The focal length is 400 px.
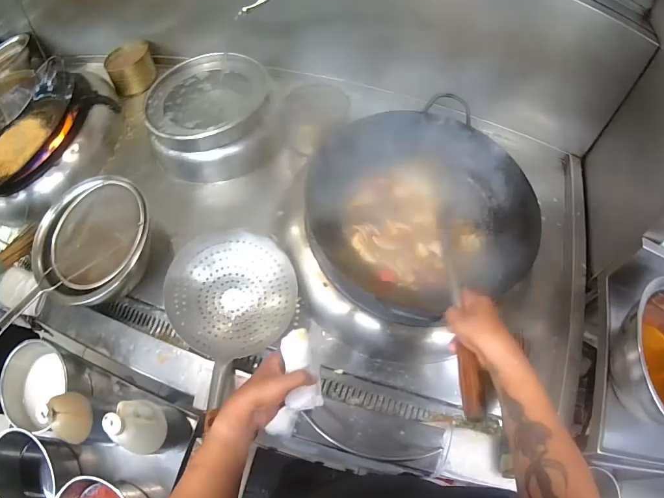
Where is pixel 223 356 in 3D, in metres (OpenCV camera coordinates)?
(-0.190, 0.185, 0.664)

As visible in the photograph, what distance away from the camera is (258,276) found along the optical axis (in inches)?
31.80

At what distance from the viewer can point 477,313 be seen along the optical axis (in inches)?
18.28

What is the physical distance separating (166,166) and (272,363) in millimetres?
640

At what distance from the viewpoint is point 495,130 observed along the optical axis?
3.433 feet

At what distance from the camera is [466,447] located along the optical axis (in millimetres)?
618

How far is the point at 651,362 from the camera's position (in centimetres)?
58.5

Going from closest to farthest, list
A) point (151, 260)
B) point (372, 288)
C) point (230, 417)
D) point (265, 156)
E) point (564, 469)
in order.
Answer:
point (564, 469) → point (230, 417) → point (372, 288) → point (151, 260) → point (265, 156)

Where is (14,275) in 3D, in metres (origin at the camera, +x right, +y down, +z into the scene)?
(-0.725, 0.040, 0.708)

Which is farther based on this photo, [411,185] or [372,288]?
[411,185]

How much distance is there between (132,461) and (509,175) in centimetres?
91.5

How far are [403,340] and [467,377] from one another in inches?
13.72

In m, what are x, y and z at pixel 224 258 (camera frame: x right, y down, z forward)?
(-0.218, 0.016, 0.795)

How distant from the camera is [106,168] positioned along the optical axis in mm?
974

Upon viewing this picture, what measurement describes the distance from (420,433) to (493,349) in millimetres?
283

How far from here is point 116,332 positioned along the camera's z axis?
715mm

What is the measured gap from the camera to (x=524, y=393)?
0.391 meters

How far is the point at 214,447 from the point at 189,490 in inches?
2.64

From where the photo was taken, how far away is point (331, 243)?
663mm

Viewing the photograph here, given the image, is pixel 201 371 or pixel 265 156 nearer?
pixel 201 371

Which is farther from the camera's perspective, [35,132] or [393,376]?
[35,132]

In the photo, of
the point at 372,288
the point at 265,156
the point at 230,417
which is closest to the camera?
the point at 230,417

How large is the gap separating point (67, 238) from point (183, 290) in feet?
0.992
